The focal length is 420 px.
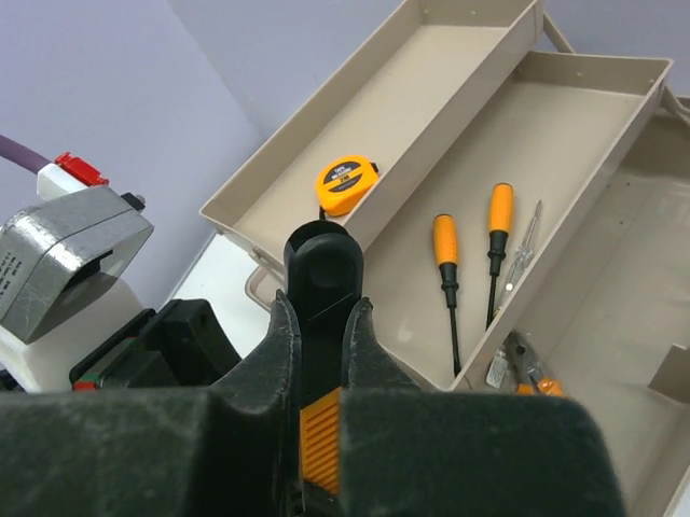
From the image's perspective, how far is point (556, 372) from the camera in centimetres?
42.5

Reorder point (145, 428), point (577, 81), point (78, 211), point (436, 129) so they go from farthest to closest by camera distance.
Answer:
point (577, 81)
point (436, 129)
point (78, 211)
point (145, 428)

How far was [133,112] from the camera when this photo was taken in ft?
2.256

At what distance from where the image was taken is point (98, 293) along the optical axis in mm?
165

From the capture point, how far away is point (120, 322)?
0.583ft

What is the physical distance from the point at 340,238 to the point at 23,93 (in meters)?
0.652

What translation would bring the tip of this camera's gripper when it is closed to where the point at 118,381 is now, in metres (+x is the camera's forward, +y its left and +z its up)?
(0.000, 0.076, -0.023)

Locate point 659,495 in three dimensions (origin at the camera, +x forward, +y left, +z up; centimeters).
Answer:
(28.7, -21.3, -16.1)

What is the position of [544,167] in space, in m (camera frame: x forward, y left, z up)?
(0.418, -0.196, 0.093)

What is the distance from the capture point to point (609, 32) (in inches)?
18.58

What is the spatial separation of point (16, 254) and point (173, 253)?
27.53 inches

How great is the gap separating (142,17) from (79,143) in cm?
23.4

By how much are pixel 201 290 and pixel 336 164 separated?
0.409 metres

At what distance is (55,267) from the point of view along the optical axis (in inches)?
5.00

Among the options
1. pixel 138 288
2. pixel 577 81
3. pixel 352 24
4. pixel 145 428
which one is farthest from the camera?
pixel 138 288

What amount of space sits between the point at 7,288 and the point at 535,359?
1.402 feet

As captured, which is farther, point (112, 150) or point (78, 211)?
point (112, 150)

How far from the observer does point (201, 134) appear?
2.625 ft

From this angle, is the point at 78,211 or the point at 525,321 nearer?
the point at 78,211

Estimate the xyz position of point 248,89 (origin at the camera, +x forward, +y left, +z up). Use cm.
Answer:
(81.9, 19.3, 33.3)

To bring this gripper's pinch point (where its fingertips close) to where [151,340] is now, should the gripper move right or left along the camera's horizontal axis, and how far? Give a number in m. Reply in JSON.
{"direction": "left", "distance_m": 0.075}

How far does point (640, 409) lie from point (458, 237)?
22.7 centimetres

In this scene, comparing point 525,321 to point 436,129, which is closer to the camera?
point 436,129

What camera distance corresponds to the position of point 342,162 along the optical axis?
1.349 ft

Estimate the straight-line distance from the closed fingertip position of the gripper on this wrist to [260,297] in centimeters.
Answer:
38.0

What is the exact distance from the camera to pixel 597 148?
407 millimetres

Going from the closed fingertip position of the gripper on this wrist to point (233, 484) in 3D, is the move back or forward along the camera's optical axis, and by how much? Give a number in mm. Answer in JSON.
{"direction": "back", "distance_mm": 99}
